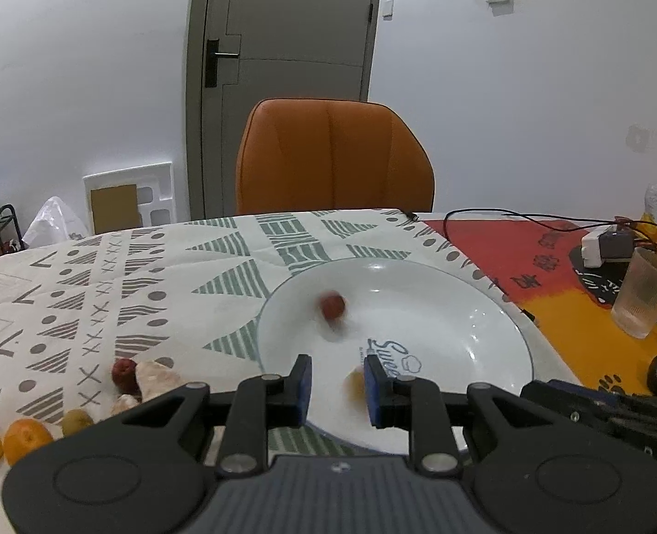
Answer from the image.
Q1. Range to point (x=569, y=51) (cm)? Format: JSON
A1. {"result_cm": 58.7}

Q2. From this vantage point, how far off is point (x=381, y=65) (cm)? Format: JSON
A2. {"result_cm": 145.4}

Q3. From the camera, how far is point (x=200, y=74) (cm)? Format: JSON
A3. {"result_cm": 130.8}

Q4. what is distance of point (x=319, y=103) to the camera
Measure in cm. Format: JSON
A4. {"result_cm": 75.2}

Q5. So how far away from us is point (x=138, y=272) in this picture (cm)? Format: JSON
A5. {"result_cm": 34.1}

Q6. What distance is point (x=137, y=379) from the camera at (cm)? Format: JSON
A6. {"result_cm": 20.3}

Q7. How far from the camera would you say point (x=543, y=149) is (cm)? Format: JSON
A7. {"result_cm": 76.7}

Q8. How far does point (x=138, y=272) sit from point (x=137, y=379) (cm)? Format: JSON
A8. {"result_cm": 17.4}

